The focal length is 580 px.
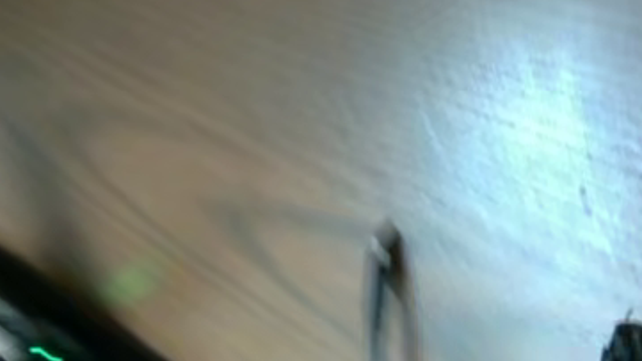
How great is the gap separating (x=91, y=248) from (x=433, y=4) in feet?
0.87

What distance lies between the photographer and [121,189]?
285mm

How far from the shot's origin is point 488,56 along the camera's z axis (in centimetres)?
14.7

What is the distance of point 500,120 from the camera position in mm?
154

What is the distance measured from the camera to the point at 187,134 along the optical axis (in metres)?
0.23

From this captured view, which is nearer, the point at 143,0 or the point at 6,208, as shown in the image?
the point at 143,0

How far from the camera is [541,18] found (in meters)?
0.14

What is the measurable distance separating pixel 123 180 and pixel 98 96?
0.04 metres

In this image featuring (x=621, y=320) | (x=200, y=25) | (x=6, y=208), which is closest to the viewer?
(x=621, y=320)

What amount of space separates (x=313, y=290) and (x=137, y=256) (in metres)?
0.12

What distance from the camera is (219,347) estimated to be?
12.10 inches

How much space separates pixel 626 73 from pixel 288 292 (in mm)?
158

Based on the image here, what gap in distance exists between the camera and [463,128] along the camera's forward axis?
161 mm

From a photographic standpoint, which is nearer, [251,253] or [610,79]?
[610,79]

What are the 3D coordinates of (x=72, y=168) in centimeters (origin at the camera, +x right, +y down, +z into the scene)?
(-13.5, -0.7, 30.4)

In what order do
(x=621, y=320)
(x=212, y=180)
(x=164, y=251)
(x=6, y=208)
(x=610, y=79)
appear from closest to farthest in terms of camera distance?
(x=610, y=79) → (x=621, y=320) → (x=212, y=180) → (x=164, y=251) → (x=6, y=208)

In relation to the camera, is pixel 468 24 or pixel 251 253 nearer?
pixel 468 24

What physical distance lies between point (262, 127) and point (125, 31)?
0.230ft

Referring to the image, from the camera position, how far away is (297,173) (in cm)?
20.7

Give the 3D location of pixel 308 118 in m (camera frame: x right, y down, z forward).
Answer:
(-0.004, -0.021, 0.192)

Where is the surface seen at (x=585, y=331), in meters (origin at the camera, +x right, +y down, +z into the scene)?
(0.077, 0.044, 0.172)

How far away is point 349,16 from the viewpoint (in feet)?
0.54

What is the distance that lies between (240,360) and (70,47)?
176mm
